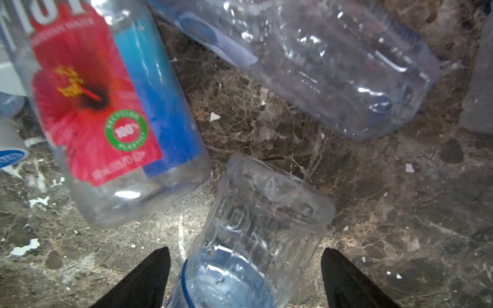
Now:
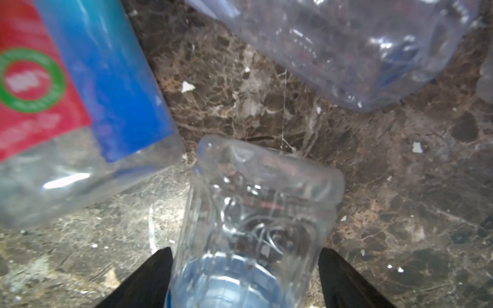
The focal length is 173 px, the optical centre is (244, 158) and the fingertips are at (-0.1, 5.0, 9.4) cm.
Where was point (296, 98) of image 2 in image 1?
[303, 126]
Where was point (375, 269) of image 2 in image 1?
[375, 275]
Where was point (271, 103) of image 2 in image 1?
[283, 130]
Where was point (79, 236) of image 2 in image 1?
[121, 237]
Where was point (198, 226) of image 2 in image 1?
[219, 230]
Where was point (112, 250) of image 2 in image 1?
[147, 250]
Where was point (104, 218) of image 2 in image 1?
[142, 222]
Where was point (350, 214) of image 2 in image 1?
[352, 225]
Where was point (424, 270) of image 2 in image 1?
[421, 277]
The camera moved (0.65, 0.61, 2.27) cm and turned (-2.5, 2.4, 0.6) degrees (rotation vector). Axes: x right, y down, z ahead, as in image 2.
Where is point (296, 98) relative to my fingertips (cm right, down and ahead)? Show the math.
In image 1: (303, 126)
Lens distortion: small
Corrected for the turn = (303, 126) rotated by (2.5, -2.4, -0.6) degrees = (295, 118)
Shift in y = 118 - 98 = 20 px
Pixels from centre = 118 - 158 = -40 px
Depth = (focal length × move down - pixels from centre × move ahead) / shift = (173 × 0.61 - (-40) × 2.27) / 20 = (105.53 - (-90.8)) / 20 = 196.33 / 20 = 9.8 cm
Right of the camera ≈ 3.0 cm
Down from the camera ≈ -3.2 cm
Offset = (right, down, depth) - fingertips = (3.0, -3.2, 9.8) - (-0.1, 5.0, 9.4) = (3.1, -8.2, 0.4) cm
Between the fingers? no
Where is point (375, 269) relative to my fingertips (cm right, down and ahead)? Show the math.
In image 1: (375, 275)
Lens distortion: small
Corrected for the turn = (375, 275) rotated by (2.5, -2.4, -0.6) degrees = (362, 260)
Shift in x = 362 - 375 = -13 px
Pixels from centre = 362 - 244 = 118 px
Depth = (focal length × move right - pixels from centre × move ahead) / shift = (173 × 0.65 - 118 × 2.27) / (-13) = (112.45 - 267.86) / (-13) = -155.41 / (-13) = 12.0 cm
Right of the camera ≈ 9.1 cm
Down from the camera ≈ 7.2 cm
Offset = (right, down, depth) - fingertips = (9.1, 7.2, 12.0) - (-0.1, 5.0, 9.4) = (9.2, 2.2, 2.6) cm
Between the fingers? no
